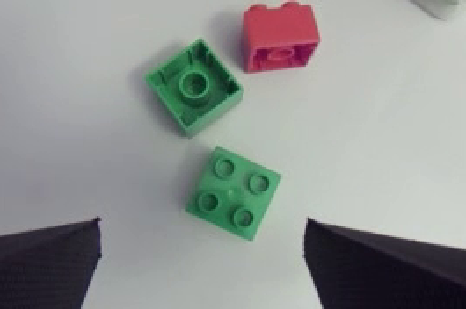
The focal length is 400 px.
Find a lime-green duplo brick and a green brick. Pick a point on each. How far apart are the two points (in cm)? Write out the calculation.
Lime-green duplo brick: pixel (236, 185), depth ≈ 16.9 cm
Green brick: pixel (194, 85), depth ≈ 18.6 cm
Gap in the image plane ≈ 4.8 cm
Depth gap = 18.6 - 16.9 = 1.7 cm
Distance = sqrt(gap in the image plane^2 + depth gap^2) = sqrt(4.8^2 + 1.7^2) = 5.1 cm
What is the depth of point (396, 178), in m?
0.186
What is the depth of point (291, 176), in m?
0.188
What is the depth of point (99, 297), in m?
0.177
